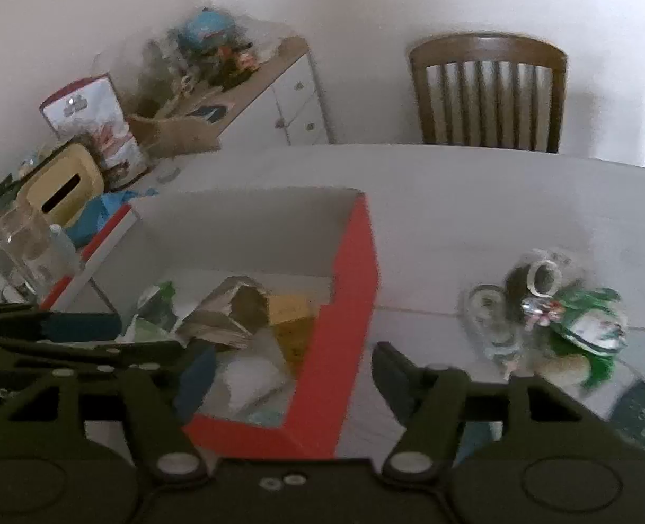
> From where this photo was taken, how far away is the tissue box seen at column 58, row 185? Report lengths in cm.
55.0 cm
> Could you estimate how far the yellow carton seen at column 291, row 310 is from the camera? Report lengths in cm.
28.7 cm
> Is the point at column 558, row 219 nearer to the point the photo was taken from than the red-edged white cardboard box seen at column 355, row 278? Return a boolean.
false
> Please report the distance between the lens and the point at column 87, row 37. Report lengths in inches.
28.0 in
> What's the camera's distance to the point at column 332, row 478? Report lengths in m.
0.055 m
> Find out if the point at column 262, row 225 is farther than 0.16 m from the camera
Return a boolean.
true
